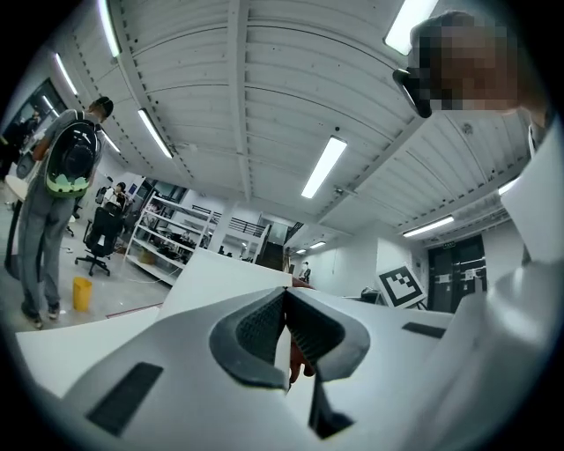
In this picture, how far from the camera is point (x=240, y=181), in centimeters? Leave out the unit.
317.1
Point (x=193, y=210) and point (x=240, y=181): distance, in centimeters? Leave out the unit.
136.6
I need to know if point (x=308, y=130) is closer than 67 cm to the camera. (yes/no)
No
